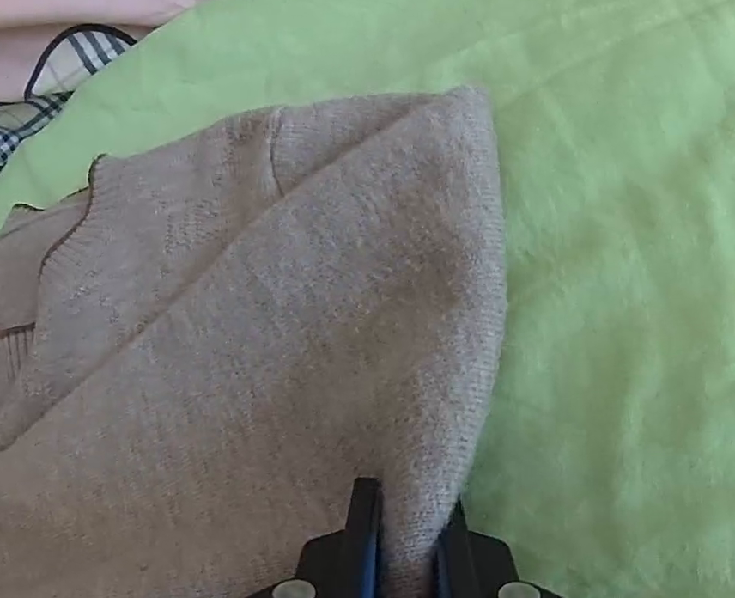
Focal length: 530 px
Question: How much more depth does the spot at [347, 356] have than the spot at [704, 380]? Answer in cm. Number only.
Answer: 4.1

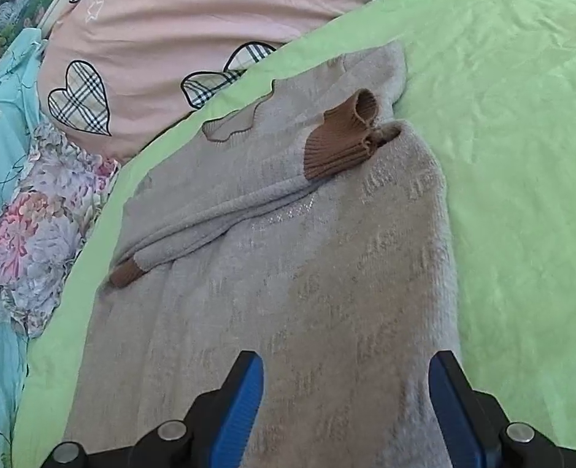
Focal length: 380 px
Question: How much more depth does the spot at [82, 154] have than the spot at [243, 143]? Answer in cm. Number only.
Answer: 35.0

